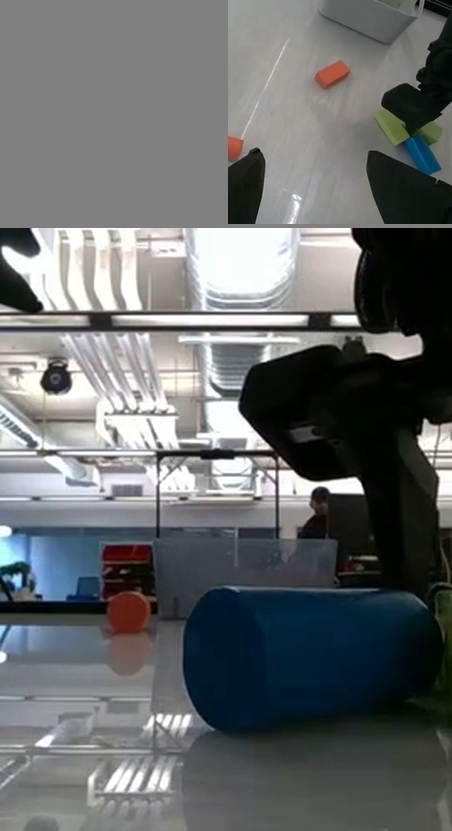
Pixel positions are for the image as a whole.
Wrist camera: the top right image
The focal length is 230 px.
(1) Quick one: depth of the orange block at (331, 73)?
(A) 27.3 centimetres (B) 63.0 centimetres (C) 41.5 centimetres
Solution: C
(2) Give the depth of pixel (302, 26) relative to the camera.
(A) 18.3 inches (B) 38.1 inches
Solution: A
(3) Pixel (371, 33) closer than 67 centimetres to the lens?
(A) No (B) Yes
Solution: B
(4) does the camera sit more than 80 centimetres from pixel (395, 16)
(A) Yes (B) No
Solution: B
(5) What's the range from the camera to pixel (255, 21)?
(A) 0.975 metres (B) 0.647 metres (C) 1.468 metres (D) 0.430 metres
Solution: D
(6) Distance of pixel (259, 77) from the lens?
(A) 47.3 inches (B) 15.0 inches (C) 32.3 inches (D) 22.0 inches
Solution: B
